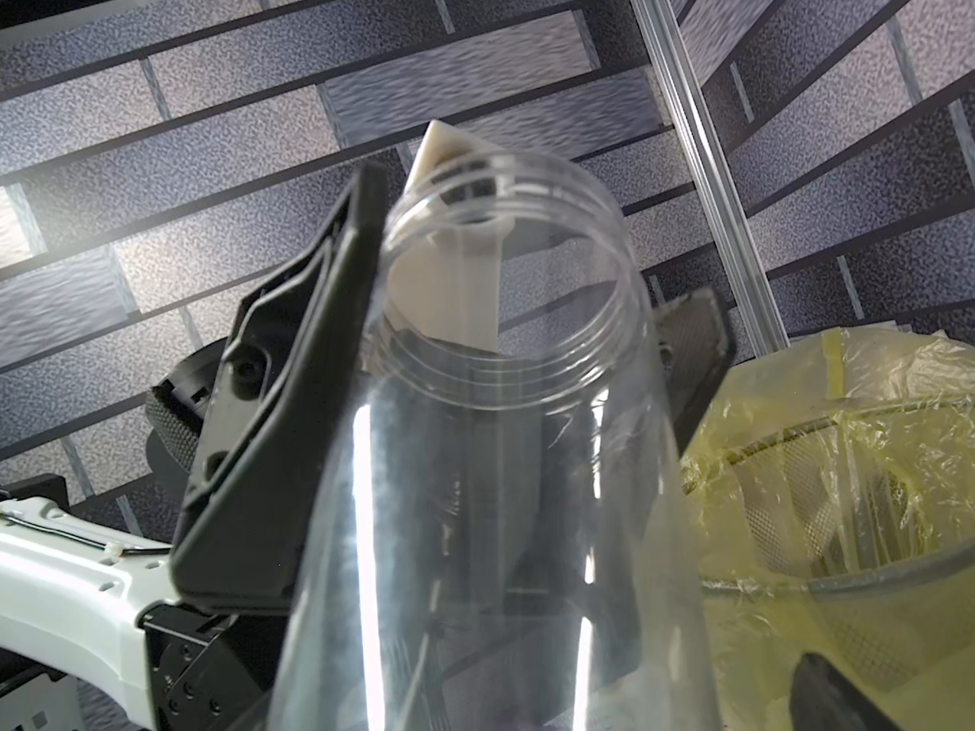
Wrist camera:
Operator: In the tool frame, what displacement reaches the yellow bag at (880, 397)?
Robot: right by 9.4 inches / down by 3.9 inches / forward by 11.4 inches
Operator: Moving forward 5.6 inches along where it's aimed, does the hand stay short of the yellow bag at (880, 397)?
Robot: yep
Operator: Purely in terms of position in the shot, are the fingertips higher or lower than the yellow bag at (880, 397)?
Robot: lower
